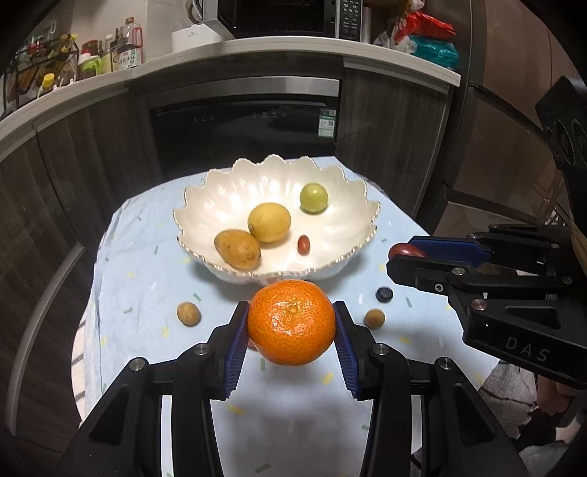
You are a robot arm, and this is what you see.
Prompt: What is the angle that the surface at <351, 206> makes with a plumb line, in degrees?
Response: Approx. 34 deg

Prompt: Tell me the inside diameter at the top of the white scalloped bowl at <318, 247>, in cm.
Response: Approx. 27 cm

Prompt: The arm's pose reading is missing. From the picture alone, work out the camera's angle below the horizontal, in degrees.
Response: Approx. 42 deg

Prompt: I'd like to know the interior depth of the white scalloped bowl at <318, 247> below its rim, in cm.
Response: Approx. 6 cm

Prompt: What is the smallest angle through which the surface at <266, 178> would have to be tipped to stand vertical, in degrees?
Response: Approx. 45 deg

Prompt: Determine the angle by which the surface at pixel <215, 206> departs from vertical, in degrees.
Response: Approx. 44 deg

